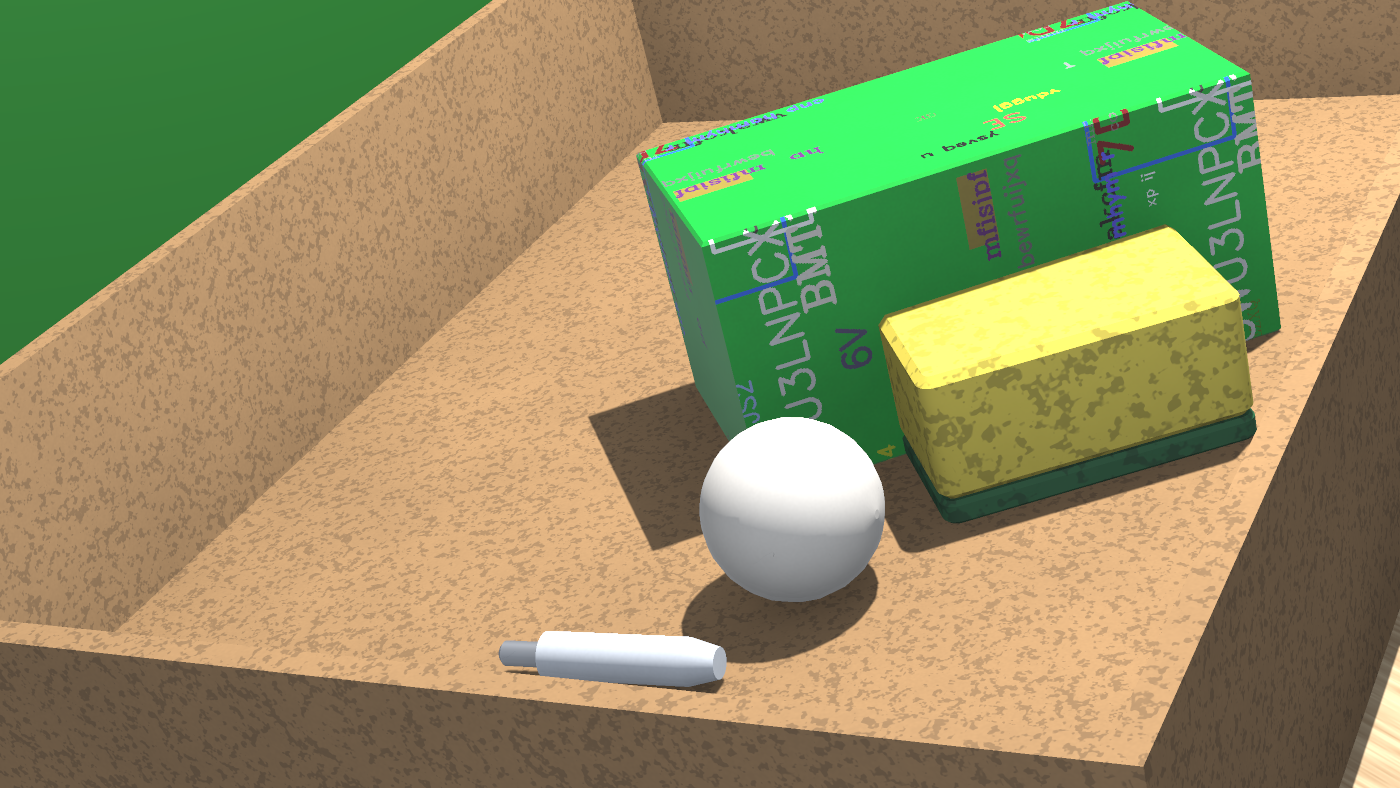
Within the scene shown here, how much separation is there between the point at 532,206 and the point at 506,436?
0.132 m

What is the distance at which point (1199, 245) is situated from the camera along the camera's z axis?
52.7cm

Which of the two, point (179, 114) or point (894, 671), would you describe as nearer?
point (894, 671)

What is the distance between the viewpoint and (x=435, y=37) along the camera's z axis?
112.2cm

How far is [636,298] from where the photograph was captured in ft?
2.116

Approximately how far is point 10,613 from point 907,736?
272 mm

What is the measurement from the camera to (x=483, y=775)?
359 mm

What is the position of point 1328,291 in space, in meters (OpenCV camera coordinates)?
(0.113, -0.018, 0.402)

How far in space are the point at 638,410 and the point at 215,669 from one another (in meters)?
0.221

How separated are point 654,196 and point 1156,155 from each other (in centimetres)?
12.1

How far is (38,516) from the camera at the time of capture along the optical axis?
1.705 feet

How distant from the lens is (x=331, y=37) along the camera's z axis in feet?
3.592

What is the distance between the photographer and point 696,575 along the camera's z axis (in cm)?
50.5

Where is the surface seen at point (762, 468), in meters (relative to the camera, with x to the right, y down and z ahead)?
(0.013, 0.015, 0.465)

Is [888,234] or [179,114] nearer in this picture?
[888,234]

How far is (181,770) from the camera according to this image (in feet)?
1.298

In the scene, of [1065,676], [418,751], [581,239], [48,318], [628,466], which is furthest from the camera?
[48,318]
